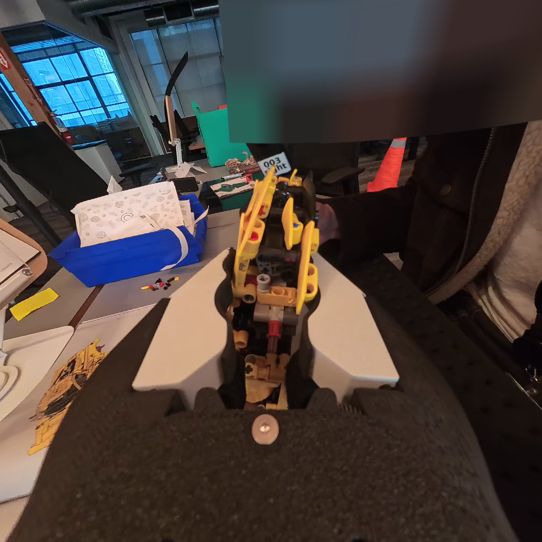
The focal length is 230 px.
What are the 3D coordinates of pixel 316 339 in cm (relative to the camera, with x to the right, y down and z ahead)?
(1.5, 2.3, 7.5)

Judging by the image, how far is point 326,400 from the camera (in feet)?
0.190

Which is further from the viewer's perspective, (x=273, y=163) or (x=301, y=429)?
(x=273, y=163)

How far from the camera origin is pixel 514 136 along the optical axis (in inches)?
8.61

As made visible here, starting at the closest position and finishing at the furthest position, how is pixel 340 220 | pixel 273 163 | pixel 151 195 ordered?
pixel 273 163 → pixel 340 220 → pixel 151 195

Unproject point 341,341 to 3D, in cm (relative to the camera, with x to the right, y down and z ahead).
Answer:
(2.3, 2.3, 7.4)

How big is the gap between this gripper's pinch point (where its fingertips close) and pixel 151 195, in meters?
0.556

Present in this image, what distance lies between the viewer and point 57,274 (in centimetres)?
60.4

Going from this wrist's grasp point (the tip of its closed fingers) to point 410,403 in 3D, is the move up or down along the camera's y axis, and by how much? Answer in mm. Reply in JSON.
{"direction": "down", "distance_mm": 48}

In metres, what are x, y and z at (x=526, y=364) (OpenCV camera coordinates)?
(0.293, 0.108, 0.262)

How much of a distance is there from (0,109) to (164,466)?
693.8cm

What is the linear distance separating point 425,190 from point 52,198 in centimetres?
140.4

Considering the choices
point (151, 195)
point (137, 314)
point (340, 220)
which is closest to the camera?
point (340, 220)

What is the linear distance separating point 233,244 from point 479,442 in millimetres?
522

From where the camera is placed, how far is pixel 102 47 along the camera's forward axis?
4.975 meters

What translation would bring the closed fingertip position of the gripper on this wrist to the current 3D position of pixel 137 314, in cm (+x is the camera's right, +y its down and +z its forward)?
(-25.0, 9.7, 27.3)

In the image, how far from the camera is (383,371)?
6.6 centimetres

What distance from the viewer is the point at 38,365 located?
36.4 centimetres

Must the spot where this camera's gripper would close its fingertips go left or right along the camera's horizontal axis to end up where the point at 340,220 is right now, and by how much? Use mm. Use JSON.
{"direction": "right", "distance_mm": 112}

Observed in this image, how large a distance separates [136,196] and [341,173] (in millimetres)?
784

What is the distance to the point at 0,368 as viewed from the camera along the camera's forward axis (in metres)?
0.365

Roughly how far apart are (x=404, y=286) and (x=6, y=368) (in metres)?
0.644

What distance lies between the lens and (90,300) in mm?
487

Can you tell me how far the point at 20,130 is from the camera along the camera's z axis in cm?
104.1

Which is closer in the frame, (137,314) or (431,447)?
(431,447)

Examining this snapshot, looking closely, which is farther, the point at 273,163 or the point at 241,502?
the point at 273,163

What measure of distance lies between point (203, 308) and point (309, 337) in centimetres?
4.1
